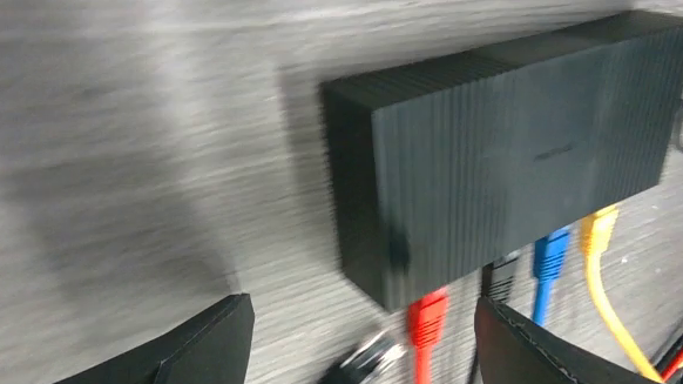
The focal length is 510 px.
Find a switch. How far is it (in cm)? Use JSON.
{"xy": [507, 160], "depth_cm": 15.4}
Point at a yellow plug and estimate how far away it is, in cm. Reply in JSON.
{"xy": [599, 233], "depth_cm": 22.5}
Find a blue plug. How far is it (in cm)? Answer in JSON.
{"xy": [550, 254], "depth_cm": 21.4}
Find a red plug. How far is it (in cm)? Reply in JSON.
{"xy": [427, 312], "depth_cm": 19.6}
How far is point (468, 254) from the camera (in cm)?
16.2
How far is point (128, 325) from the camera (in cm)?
14.0
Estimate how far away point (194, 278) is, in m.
0.14
